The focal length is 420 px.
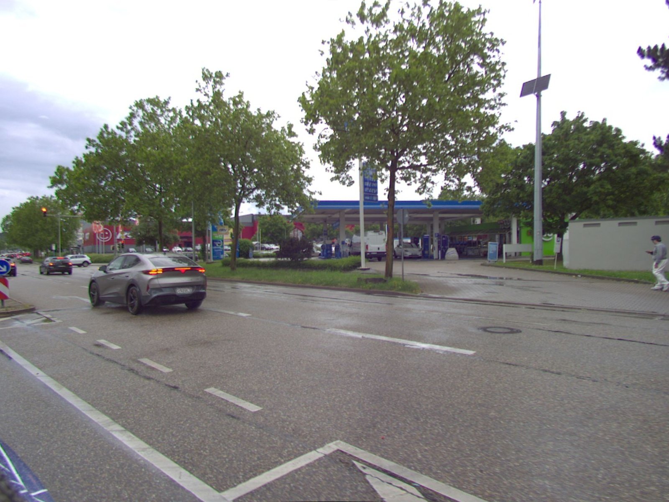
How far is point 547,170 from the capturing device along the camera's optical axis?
26772 mm

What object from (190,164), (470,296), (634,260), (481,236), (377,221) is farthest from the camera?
(377,221)

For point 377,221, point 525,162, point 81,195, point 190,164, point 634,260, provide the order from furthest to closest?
1. point 377,221
2. point 81,195
3. point 525,162
4. point 190,164
5. point 634,260

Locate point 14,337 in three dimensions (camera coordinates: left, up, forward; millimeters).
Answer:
(6102, -1606, 7975)

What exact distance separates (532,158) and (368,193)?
11.8m

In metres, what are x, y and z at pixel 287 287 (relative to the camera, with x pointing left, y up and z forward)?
(2.26, -1.70, 20.01)

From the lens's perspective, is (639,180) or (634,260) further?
(639,180)

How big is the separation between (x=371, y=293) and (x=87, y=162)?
25.4m

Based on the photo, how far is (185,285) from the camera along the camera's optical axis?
10.1 metres

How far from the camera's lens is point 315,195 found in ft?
95.4

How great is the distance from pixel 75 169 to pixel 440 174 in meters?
26.2

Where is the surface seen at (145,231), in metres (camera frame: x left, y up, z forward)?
(30.72, 3.05, 67.84)

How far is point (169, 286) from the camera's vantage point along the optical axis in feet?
32.4

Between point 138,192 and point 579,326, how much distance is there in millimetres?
31083

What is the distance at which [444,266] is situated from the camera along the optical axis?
31.7 meters

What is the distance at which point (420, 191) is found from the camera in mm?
20338

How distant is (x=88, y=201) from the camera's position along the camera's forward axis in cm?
2993

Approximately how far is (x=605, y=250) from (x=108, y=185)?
32389mm

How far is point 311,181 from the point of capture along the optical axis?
1153 inches

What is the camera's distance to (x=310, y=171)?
2798 centimetres

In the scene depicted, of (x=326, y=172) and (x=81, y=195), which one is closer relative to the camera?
(x=326, y=172)

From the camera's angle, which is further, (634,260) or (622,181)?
(622,181)

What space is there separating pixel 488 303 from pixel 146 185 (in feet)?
91.1
